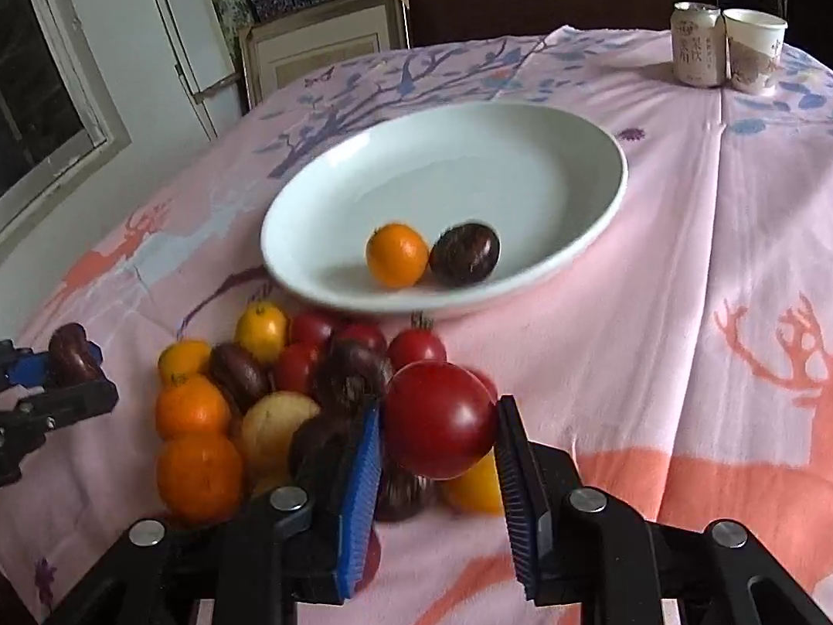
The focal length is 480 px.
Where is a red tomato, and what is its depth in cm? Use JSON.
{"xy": [443, 419], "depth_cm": 11.7}
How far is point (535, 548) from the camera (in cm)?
7.0
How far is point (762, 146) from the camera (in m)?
0.323
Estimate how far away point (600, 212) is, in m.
0.260
